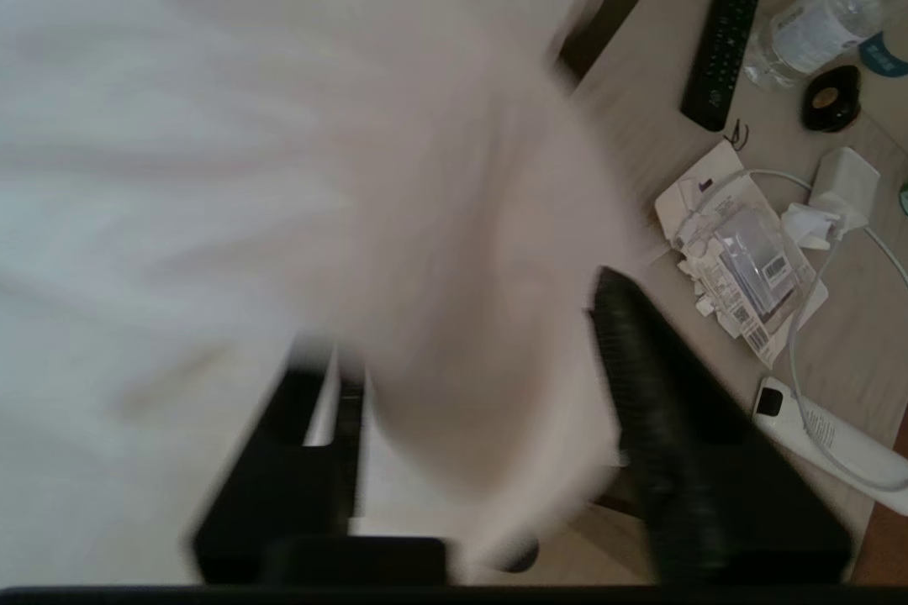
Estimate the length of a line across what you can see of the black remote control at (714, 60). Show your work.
Real size: about 4.4 cm
Edge pixels: (694, 54), (741, 68)
Size in the image = sqrt((741 - 694)^2 + (68 - 54)^2) = 49 px
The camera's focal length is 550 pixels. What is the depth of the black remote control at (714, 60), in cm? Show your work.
Depth = focal length * real size / size in the image = 550 * 4.4 / 49 = 49.4 cm
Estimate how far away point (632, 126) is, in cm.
45.4
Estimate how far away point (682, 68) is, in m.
0.481
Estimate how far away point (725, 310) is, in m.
0.453
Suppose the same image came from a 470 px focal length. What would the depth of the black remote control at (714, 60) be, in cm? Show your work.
Depth = focal length * real size / size in the image = 470 * 4.4 / 49 = 42.2 cm
